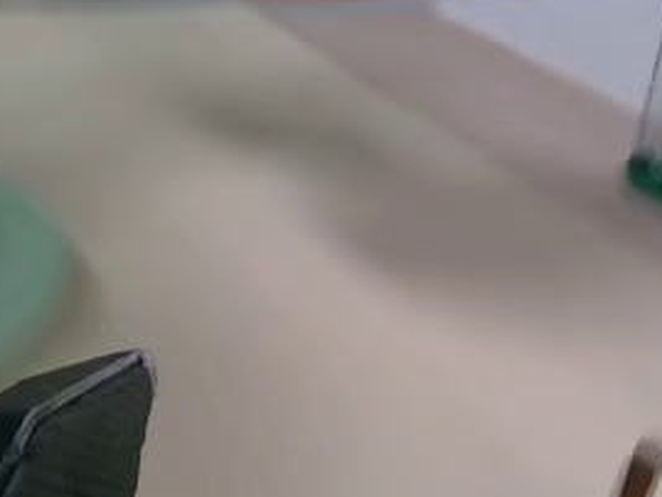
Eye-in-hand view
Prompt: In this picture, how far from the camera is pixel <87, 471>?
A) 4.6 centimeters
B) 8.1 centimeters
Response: B

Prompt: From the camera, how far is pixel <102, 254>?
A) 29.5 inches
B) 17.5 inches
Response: B

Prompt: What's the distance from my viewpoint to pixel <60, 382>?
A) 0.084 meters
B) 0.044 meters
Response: A

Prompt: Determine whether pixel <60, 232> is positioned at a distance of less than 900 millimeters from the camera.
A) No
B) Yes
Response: B

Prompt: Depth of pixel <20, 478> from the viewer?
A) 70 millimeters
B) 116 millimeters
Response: A

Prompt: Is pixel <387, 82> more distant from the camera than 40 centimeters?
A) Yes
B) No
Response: A

